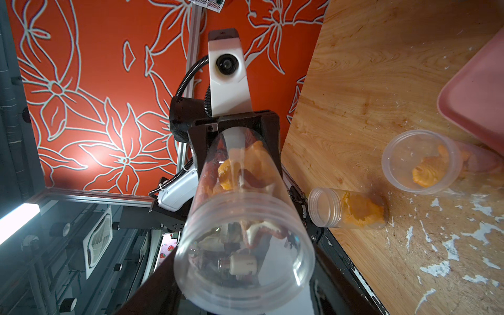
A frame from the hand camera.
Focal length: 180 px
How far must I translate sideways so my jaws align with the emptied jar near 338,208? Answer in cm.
right by 14.9
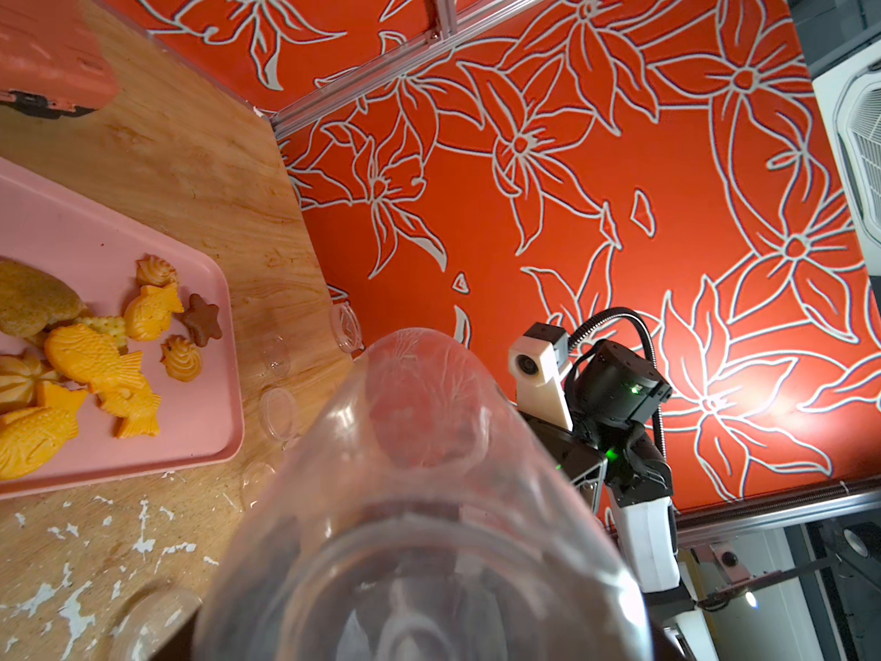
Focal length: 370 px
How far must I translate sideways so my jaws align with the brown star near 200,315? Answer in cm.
left by 22.2
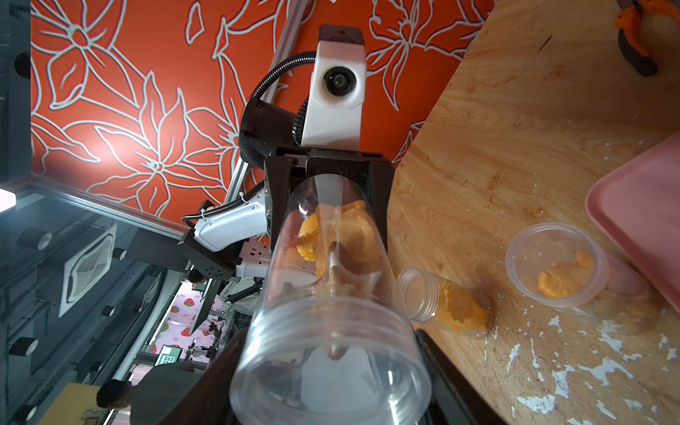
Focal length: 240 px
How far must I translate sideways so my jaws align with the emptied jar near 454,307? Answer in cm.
right by 16.0
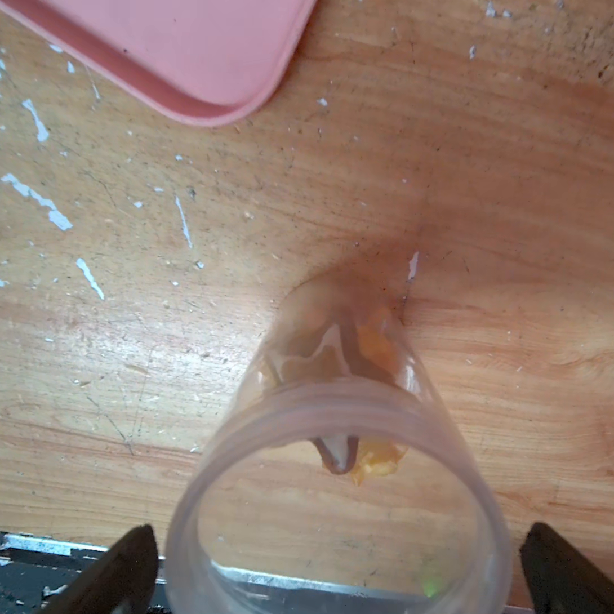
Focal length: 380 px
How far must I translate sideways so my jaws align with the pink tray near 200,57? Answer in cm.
left by 5.7
